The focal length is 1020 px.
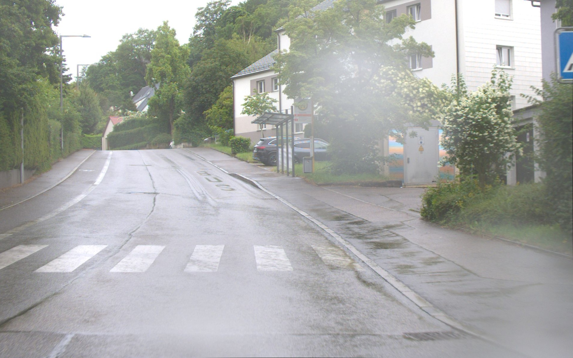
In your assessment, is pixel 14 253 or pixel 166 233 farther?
pixel 166 233

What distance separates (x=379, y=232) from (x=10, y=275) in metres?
8.39

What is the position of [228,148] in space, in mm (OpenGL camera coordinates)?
(-4287, 2069, -78603)

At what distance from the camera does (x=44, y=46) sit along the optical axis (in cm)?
3759

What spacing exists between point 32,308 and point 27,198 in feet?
64.8

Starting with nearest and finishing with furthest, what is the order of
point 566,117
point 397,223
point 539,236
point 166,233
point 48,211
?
point 566,117 < point 539,236 < point 166,233 < point 397,223 < point 48,211

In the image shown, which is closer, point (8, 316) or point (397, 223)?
point (8, 316)

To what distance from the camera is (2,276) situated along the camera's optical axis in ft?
43.0

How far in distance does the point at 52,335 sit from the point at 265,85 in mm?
71020

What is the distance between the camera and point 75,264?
14422mm

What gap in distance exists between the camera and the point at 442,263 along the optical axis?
1445 centimetres

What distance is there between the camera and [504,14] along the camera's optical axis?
185 feet

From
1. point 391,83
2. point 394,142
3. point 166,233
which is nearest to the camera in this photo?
point 166,233

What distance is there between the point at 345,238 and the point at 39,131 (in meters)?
26.0

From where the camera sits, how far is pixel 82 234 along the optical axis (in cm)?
1895

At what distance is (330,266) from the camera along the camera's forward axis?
557 inches

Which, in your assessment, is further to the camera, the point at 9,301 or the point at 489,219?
the point at 489,219

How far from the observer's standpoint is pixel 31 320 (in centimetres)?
968

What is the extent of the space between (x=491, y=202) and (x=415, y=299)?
25.0 feet

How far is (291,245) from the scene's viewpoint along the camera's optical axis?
1747 centimetres

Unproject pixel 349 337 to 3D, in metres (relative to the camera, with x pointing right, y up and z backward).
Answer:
(0.56, -1.39, -8.85)

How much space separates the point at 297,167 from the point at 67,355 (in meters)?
37.4

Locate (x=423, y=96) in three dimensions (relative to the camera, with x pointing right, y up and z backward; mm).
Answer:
(6355, 3558, -46652)
